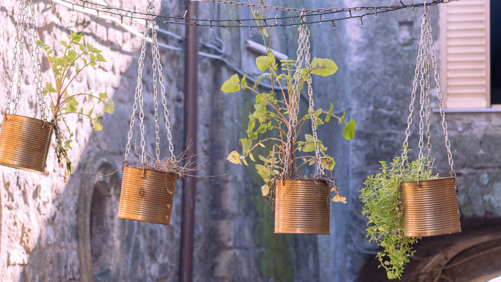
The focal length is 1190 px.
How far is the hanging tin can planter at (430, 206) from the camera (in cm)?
415.2
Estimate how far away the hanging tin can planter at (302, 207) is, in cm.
419.5
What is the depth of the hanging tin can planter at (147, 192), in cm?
445.3
